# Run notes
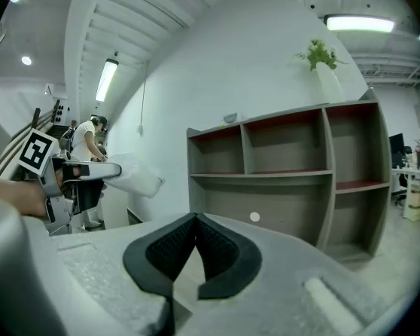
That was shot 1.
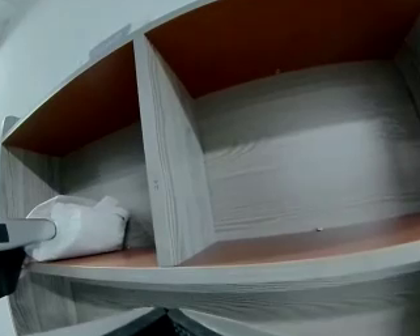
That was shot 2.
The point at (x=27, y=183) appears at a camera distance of 26.7 cm.
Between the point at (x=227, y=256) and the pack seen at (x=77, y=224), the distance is 17.3 cm.
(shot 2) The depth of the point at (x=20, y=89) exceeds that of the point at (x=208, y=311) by 28.8 cm.
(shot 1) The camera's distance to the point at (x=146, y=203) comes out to 120.0 cm.
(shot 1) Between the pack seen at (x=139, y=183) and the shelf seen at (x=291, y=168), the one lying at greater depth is the shelf.
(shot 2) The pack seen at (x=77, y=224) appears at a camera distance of 18.8 cm.
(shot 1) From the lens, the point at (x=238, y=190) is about 59.1 cm away.
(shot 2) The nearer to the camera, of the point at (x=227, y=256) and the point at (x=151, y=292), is the point at (x=227, y=256).
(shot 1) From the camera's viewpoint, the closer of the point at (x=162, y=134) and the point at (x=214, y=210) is the point at (x=214, y=210).
